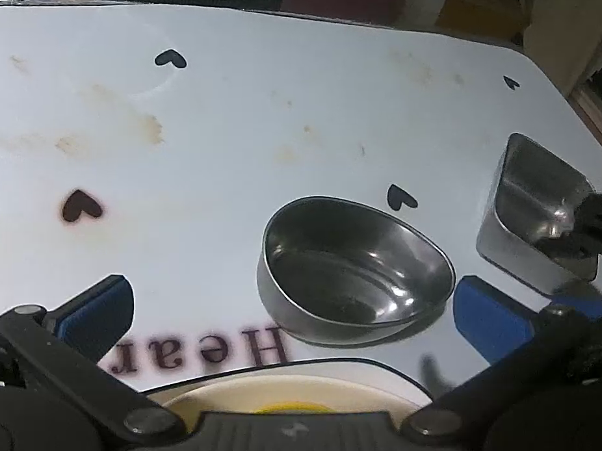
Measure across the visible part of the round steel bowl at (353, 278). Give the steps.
Real size ≈ 8.7 cm
Edges: (343, 345), (369, 207)
Size in pixels = √((369 − 343)² + (345 − 207)²) = 140 px
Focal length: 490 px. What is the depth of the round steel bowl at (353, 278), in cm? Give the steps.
Distance = focal length × real size / size in pixels = 490 × 8.7 / 140 = 30.4 cm
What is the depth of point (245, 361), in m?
0.257
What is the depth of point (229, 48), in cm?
44.9
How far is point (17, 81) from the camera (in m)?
0.341
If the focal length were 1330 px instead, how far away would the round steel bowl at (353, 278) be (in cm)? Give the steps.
Distance = focal length × real size / size in pixels = 1330 × 8.7 / 140 = 82.6 cm
